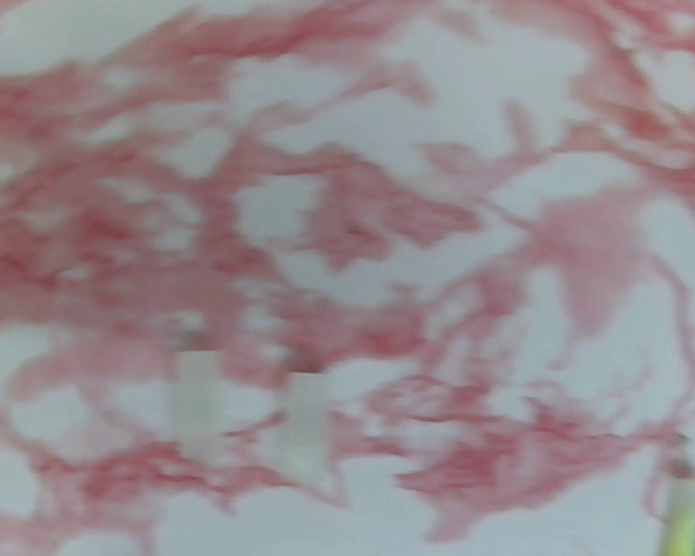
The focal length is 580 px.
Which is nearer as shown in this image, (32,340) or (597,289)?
(32,340)

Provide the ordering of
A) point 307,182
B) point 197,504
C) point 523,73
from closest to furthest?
point 197,504 < point 307,182 < point 523,73

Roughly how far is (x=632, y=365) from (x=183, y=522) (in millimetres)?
185

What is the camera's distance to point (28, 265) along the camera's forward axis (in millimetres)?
192

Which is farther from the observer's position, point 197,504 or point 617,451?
point 617,451

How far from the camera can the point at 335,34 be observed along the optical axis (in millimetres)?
223

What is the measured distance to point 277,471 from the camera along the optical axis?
0.633 ft

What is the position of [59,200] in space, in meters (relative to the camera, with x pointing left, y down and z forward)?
(0.107, -0.031, 0.198)

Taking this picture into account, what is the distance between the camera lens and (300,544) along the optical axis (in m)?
0.19

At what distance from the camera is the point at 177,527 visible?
185 millimetres

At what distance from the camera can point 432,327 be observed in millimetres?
208

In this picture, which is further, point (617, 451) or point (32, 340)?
point (617, 451)

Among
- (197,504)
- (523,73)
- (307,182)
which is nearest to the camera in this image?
(197,504)

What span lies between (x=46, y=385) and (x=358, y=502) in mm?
119

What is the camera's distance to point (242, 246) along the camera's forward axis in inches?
8.03

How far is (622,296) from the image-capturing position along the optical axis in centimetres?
22.2

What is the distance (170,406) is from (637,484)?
0.619ft

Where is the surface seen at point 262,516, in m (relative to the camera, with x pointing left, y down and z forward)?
(0.029, 0.082, 0.190)

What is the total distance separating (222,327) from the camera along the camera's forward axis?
0.652 feet

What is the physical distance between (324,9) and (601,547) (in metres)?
0.25

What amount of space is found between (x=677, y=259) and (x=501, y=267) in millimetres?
90

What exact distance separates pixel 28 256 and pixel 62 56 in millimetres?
86

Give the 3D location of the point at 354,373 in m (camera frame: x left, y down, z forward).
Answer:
(-0.003, 0.033, 0.202)
